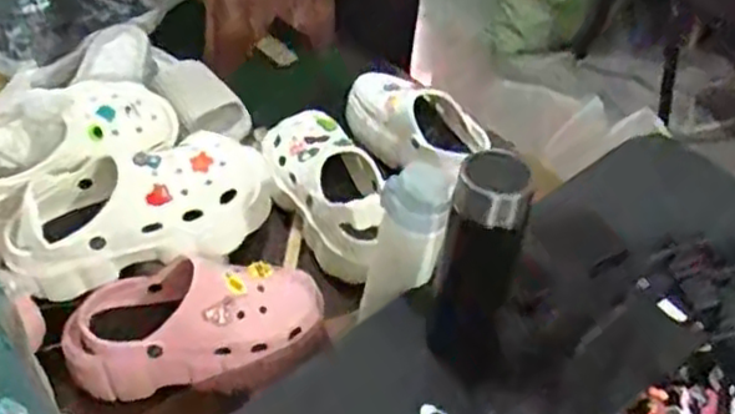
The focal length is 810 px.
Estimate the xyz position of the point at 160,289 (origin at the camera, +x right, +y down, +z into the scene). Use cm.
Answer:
(-21.0, 8.4, 82.1)

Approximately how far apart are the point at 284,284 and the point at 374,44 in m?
0.844

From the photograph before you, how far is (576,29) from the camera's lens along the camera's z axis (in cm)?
257.1

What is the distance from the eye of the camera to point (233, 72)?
1.297 meters

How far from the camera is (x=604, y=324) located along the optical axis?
28.83 inches

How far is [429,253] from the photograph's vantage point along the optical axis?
2.602 ft

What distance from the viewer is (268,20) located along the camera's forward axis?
123.2 centimetres

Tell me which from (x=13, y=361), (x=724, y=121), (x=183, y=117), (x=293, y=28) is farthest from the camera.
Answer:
(x=724, y=121)

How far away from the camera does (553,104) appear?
153.9 cm

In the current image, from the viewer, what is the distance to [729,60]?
2.569 m

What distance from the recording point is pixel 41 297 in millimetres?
787

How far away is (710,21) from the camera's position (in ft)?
8.313

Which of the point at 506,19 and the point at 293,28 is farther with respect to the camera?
the point at 506,19

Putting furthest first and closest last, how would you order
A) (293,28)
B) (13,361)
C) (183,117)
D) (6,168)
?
(293,28) → (183,117) → (6,168) → (13,361)

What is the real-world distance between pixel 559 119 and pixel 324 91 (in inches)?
17.32

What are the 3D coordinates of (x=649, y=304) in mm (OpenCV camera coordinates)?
(259, 90, 755)

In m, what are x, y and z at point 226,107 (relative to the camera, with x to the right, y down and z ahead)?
(-0.199, -0.139, 1.138)

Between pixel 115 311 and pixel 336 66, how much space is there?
0.735 meters

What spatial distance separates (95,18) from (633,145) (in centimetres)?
76.8

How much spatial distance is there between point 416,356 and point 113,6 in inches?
29.90

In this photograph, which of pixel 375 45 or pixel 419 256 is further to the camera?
pixel 375 45

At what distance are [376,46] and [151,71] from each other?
564mm

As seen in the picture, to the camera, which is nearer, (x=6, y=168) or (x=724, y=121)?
(x=6, y=168)
